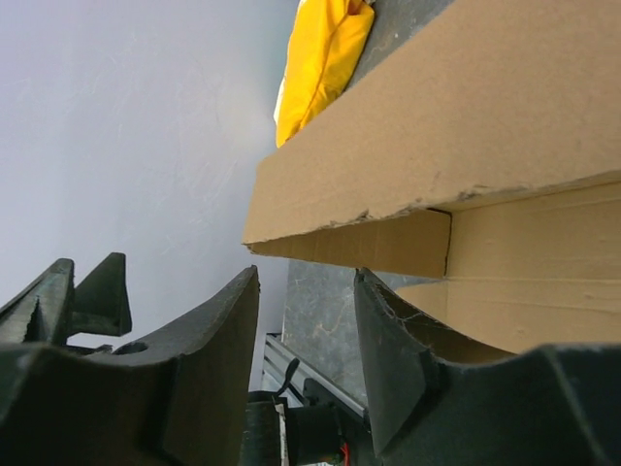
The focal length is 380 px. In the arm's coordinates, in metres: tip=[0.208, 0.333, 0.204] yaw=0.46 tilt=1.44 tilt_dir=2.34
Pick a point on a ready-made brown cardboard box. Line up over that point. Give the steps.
Ready-made brown cardboard box: at (464, 167)
Where the gripper would land: (597, 306)
Error right in the picture ≈ 0.074 m (as if seen from straight overhead; perspective puts the point's pixel left of the landing spot)
Error up in the picture ≈ 0.012 m
Picture right, in the arm's axes = (cos(yaw), sin(yaw)) = (cos(0.46), sin(0.46)) = (0.896, 0.444)
Picture up, in the arm's axes = (-sin(yaw), cos(yaw)) = (-0.444, 0.896)
Move = error right · picture right + error up · picture up = 0.074 · (0.896, 0.444) + 0.012 · (-0.444, 0.896) = (0.061, 0.044) m
New position = tip + move = (0.208, 0.333) + (0.061, 0.044) = (0.269, 0.377) m
Distance to move = √(0.061² + 0.044²) = 0.075 m
Lined up already (within 0.02 m)? 0.075 ≥ 0.02, so no
